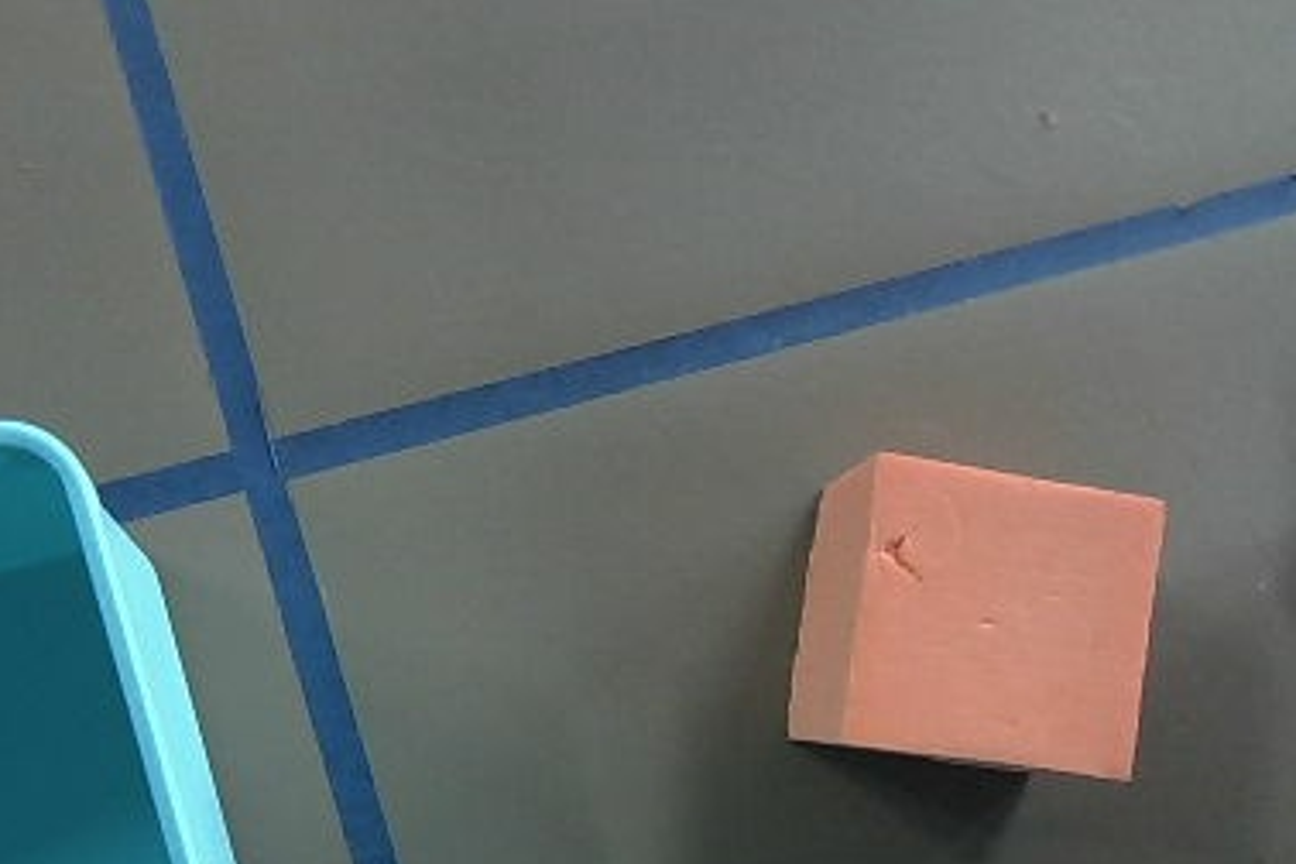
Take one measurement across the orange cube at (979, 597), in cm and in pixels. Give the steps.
Actual span ≈ 6.0 cm
Edges: (958, 760), (996, 471)
Apparent span = √((996 − 958)² + (760 − 471)²) = 291 px
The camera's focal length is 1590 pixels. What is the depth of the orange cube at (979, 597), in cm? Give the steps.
Depth = focal length × actual span ÷ apparent span = 1590 × 6.0 ÷ 291 = 32.8 cm
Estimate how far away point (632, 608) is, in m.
0.378
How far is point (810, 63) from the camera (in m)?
0.386
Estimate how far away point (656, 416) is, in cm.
37.9
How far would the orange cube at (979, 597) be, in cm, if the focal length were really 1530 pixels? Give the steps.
Depth = focal length × actual span ÷ apparent span = 1530 × 6.0 ÷ 291 = 31.5 cm
